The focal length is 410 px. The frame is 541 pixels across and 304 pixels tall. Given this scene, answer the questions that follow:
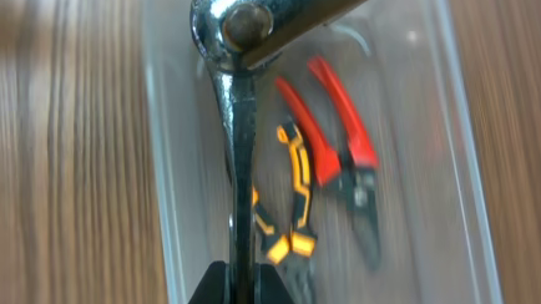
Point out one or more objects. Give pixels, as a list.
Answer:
- shiny metal wrench (259, 24)

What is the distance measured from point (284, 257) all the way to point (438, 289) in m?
0.12

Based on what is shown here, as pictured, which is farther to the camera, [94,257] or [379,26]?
[379,26]

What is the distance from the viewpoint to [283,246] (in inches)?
12.94

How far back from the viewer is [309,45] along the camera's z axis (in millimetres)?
340

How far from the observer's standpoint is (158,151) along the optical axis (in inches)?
12.99

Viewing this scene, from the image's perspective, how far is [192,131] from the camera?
1.089 feet

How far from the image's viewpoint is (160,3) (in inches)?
13.26

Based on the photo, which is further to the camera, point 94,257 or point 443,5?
point 443,5

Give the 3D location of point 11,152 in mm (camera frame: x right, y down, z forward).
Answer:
(-217, 1, 324)

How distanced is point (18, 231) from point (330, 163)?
0.26 meters

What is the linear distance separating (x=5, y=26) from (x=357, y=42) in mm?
303

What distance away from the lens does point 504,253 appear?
0.34 meters

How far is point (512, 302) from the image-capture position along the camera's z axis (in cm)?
33.5

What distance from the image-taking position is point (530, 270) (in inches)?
13.28

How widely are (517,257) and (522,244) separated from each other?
0.01 m

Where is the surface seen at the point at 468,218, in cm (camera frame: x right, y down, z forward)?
(15.8, 5.3, 33.7)
